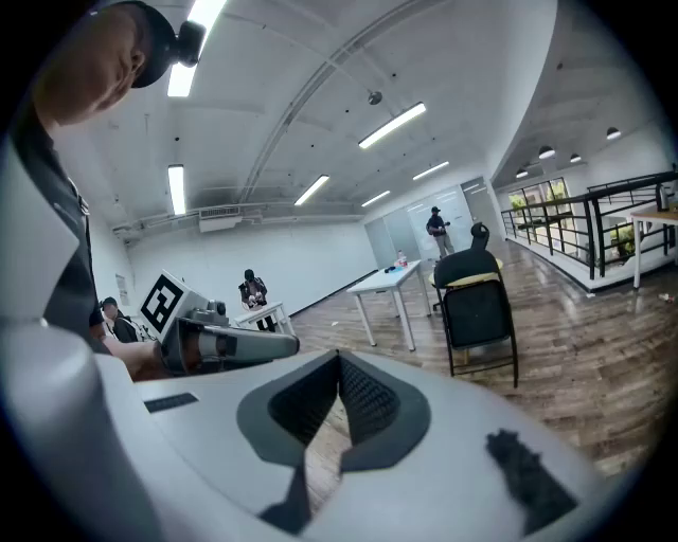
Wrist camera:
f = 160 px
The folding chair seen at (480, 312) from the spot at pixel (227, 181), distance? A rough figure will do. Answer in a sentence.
The segment joining the folding chair seen at (480, 312) and the spot at pixel (227, 181) has a length of 4.5m.
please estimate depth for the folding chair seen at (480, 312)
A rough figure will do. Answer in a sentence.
The folding chair seen at (480, 312) is at a depth of 0.8m.
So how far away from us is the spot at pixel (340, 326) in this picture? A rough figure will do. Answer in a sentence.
The distance from the camera to the spot at pixel (340, 326) is 2.7m.
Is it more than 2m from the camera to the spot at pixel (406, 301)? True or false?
true
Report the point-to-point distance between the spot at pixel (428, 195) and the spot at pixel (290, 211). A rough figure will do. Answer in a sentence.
Measured point to point, the spot at pixel (428, 195) and the spot at pixel (290, 211) are 4.9m apart.
